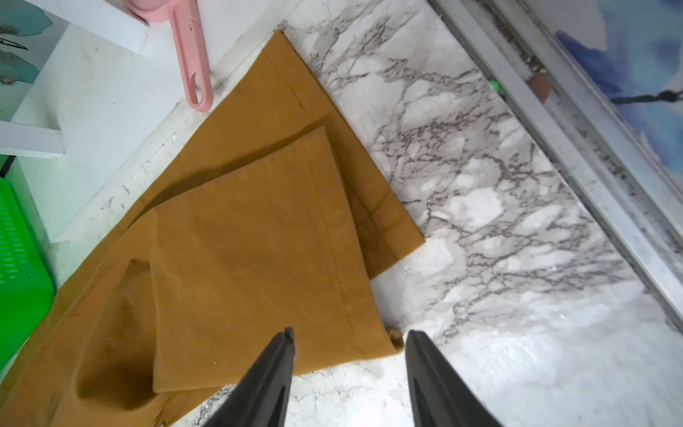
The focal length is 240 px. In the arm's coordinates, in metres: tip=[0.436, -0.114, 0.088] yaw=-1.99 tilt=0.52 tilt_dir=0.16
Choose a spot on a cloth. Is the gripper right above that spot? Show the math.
Cloth: at (252, 245)
Where the gripper would land: (373, 308)
Offset right in the picture ≈ -0.092 m
Offset up in the picture ≈ 0.026 m
Picture right, in the arm's axes = (cos(yaw), sin(yaw)) = (cos(-1.99), sin(-1.99)) = (-0.407, -0.913)
Picture up, in the arm's axes = (-sin(yaw), cos(yaw)) = (0.913, -0.407)
Move = offset right × picture right + offset up × picture up = -0.092 × (-0.407, -0.913) + 0.026 × (0.913, -0.407) = (0.061, 0.073) m
Goal = tip + move = (0.436, -0.114) + (0.061, 0.073) = (0.497, -0.041) m
Distance to move = √(0.061² + 0.073²) = 0.095 m
Lined up (within 0.02 m)? 0.095 ≥ 0.02, so no
